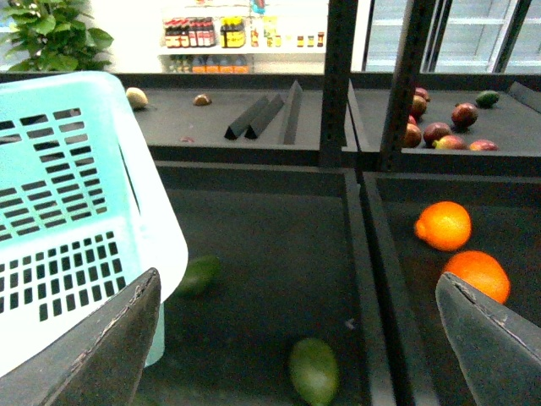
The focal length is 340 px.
- camera-to-pixel (105, 155) distance (inches): 15.0
- depth of pixel (315, 161) (inches): 32.8
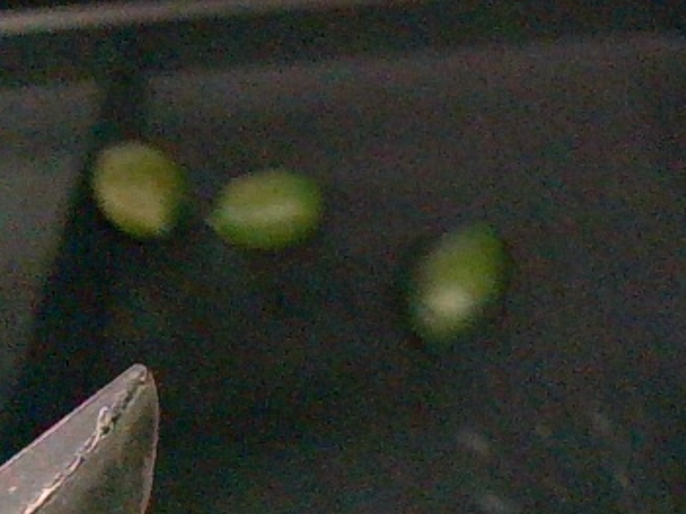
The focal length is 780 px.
- camera-to-pixel (636, 290) distance (inches): 21.7
- depth of pixel (643, 85) (inches): 27.8
